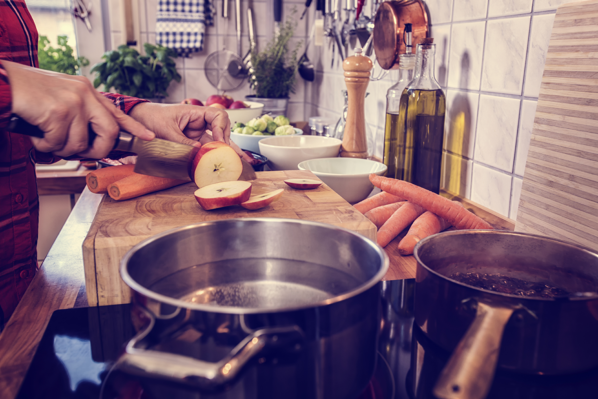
A string stretched from the bunch of carrots at column 414, row 212 to the white ceramic bowl at column 346, row 175 would measure 0.149 m.
Along the optical axis, the wooden pepper grinder at column 356, row 105 is offset behind the carrot at column 432, row 203 by 0.329 m.
The camera depth at the bunch of carrots at column 414, row 212 is 1.002 m.
The camera sees the glass bottle with cork at column 421, row 124 at a depth of 1.107 m.
Along the camera's viewing axis, the white ceramic bowl at column 346, row 175 is 1.095 m out.
The straight-line distance between the wooden pepper grinder at column 356, row 105 and the glass bottle with cork at column 421, row 124 is 0.233 m.
For the surface at column 253, row 321 versus the surface at column 357, row 248, the deeper object is the surface at column 357, row 248.
